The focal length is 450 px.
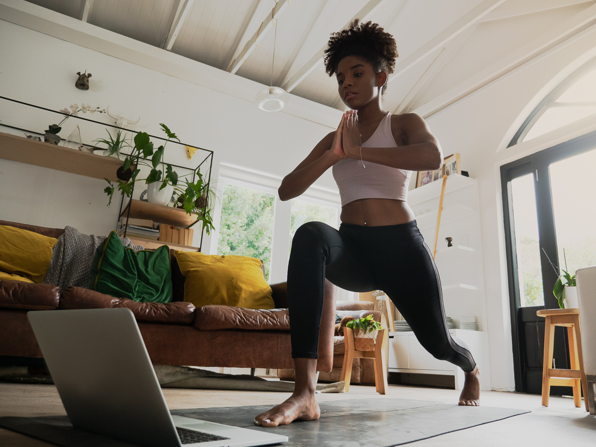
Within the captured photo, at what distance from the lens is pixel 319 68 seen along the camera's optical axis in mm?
4981

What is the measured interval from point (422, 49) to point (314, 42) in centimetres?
110

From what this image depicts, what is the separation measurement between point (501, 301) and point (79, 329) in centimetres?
386

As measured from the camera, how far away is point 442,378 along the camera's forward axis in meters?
4.02

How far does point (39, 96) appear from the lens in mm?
3980

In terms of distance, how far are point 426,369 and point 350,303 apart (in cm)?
90

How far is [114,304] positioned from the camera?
2233 mm

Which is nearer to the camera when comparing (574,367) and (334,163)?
(334,163)

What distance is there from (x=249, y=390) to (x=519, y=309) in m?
2.61

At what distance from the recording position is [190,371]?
233 cm

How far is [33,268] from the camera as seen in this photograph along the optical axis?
2.62m

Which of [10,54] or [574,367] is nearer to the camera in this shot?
[574,367]

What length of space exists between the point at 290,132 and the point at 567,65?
9.18 feet

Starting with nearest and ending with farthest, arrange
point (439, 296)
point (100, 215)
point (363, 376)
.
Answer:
point (439, 296)
point (363, 376)
point (100, 215)

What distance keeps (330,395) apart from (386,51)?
163 cm

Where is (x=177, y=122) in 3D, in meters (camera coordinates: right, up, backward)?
(-1.22, 1.03, -4.56)

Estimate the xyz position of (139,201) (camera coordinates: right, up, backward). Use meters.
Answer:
(-1.33, 0.18, -3.77)

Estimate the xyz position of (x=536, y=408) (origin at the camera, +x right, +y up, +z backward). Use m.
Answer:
(1.18, -0.91, -2.18)

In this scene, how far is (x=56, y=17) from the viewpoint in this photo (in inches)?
157

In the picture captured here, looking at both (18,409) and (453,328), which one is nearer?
(18,409)

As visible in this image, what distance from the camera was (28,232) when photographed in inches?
106

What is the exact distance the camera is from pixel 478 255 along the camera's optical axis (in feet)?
13.8

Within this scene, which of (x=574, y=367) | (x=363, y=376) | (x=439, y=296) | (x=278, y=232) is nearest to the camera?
(x=439, y=296)
